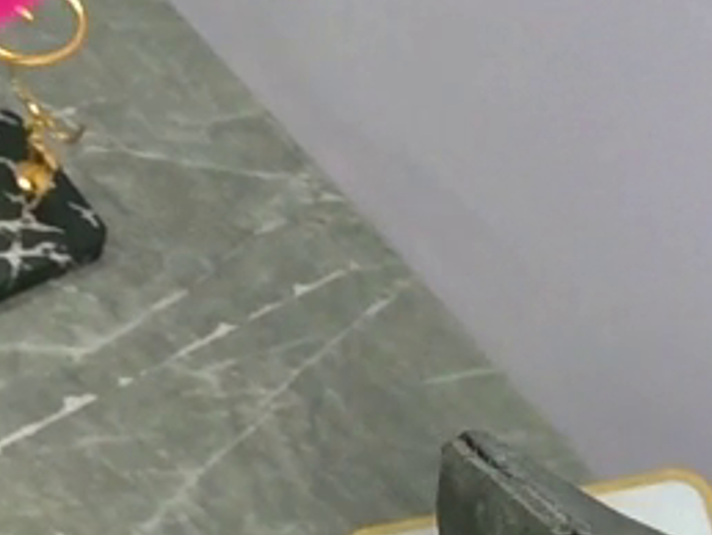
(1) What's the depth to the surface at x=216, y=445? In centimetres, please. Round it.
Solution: roughly 69 cm
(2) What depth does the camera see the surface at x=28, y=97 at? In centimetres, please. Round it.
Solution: roughly 75 cm
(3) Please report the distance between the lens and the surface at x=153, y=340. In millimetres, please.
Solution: roughly 718 mm
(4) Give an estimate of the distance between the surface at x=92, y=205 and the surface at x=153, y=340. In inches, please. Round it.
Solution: roughly 5 in
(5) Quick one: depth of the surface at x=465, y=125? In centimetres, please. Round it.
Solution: roughly 75 cm
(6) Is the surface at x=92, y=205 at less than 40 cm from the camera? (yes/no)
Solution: no
